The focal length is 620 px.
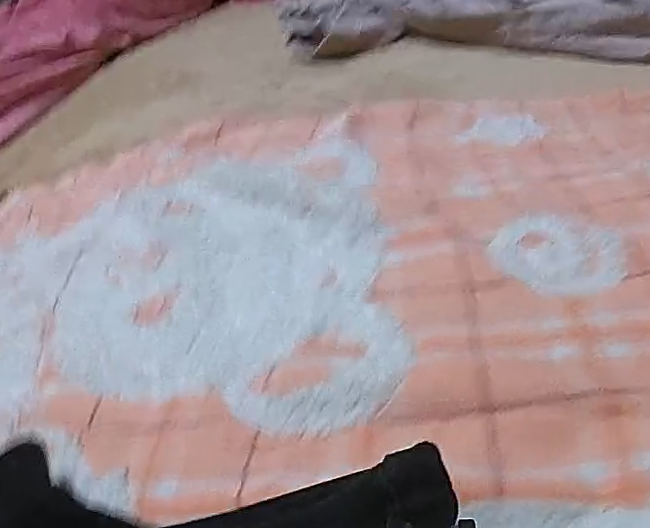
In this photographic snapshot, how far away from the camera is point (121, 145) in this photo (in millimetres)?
575

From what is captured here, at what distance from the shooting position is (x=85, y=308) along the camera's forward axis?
0.31 meters

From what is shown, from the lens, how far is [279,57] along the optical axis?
0.74 metres

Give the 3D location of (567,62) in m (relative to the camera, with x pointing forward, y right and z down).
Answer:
(0.537, 0.221, -0.202)

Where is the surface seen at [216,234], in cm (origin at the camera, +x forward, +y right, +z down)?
(33.5, -6.0, -1.7)

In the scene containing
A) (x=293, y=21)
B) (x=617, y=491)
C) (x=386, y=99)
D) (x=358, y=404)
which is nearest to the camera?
(x=617, y=491)

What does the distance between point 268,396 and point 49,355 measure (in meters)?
0.13

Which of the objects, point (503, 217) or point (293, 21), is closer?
point (503, 217)

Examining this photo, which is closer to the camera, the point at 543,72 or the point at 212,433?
the point at 212,433

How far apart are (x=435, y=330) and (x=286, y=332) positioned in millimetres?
61

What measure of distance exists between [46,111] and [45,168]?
0.36 meters

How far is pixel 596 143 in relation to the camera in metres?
0.36

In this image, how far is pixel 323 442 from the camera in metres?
0.20

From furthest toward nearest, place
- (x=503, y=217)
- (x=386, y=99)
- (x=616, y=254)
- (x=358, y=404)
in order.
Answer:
(x=386, y=99) > (x=503, y=217) > (x=616, y=254) > (x=358, y=404)

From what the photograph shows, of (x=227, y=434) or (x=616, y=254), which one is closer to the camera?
(x=227, y=434)

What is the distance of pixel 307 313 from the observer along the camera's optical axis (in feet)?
0.85

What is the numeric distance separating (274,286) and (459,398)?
4.43 inches

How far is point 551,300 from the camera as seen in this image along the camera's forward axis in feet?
0.76

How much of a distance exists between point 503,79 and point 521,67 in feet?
0.13

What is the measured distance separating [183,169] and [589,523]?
14.32 inches

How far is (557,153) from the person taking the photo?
35.5 cm

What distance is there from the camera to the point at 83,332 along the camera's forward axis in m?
0.29

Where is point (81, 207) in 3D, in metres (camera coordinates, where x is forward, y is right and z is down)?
(0.440, -0.184, -0.048)
